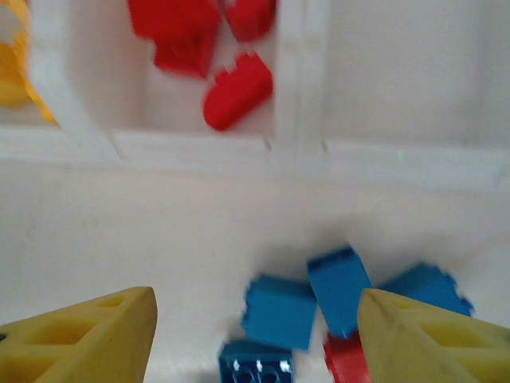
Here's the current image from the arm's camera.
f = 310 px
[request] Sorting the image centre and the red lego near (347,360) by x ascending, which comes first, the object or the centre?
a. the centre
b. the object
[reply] a
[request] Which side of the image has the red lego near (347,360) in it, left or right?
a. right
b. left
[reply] a
